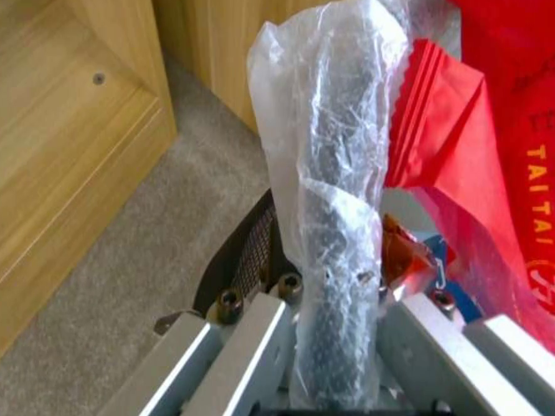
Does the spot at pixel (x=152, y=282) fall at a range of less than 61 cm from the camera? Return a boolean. true
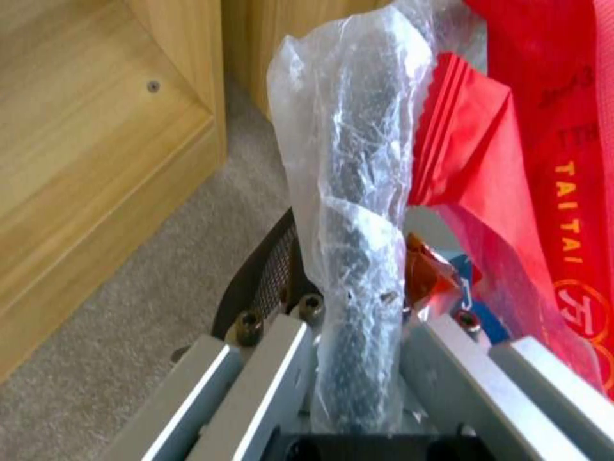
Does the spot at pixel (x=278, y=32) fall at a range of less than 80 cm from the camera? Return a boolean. true
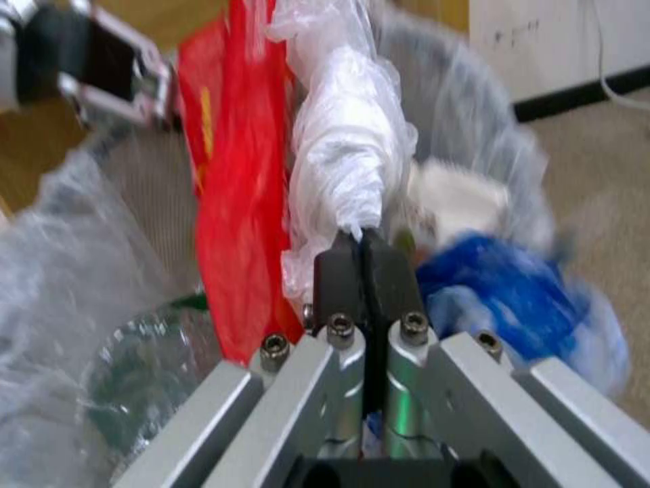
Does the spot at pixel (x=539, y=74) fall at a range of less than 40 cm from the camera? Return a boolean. false
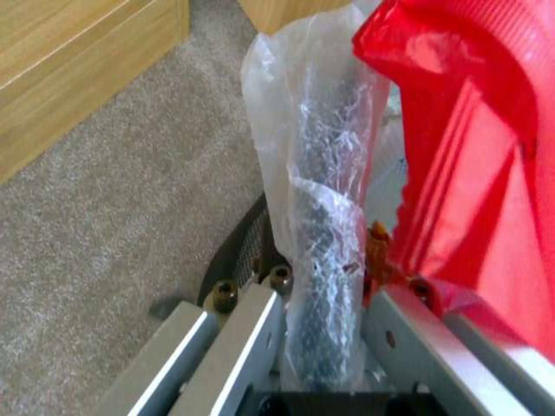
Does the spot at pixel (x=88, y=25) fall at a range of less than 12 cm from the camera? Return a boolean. false
